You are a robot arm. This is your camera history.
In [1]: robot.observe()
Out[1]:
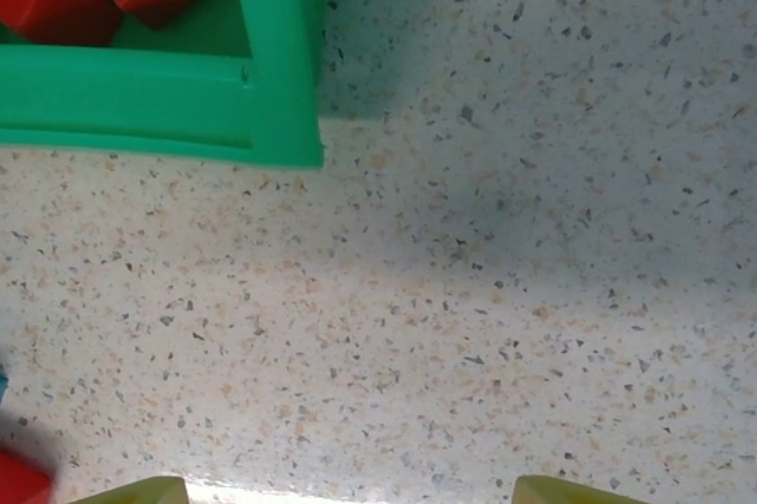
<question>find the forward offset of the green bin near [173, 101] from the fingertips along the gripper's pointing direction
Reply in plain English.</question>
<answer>Approximately 6.2 cm.</answer>
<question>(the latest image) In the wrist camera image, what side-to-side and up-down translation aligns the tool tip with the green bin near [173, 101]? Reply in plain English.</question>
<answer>4.0 cm left and 5.9 cm up in the gripper's frame.</answer>
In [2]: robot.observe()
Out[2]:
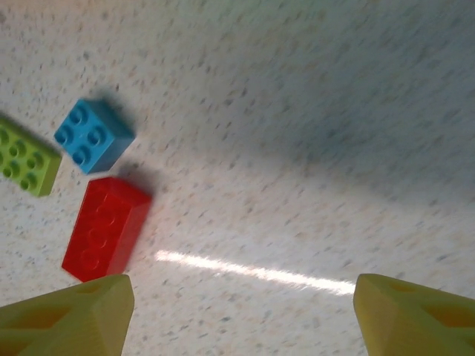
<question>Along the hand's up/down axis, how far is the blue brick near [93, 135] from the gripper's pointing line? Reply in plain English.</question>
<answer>It's 2.3 cm up.</answer>
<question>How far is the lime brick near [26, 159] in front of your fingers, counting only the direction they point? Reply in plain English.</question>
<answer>The lime brick near [26, 159] is 10.6 cm ahead.</answer>
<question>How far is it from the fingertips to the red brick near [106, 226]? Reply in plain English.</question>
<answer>It's 10.8 cm.</answer>
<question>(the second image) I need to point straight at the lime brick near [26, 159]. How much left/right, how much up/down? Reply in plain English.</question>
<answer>Shift 14.1 cm left and 0.1 cm up.</answer>
